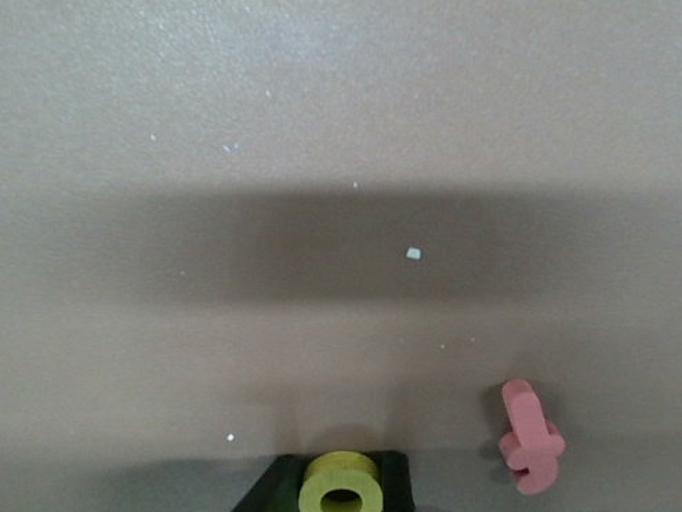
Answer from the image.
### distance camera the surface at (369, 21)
around 0.126 meters

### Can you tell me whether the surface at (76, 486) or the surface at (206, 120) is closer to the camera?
the surface at (206, 120)

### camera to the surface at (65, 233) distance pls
around 0.135 meters

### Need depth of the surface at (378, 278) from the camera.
around 0.140 meters

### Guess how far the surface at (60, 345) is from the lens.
around 0.141 meters

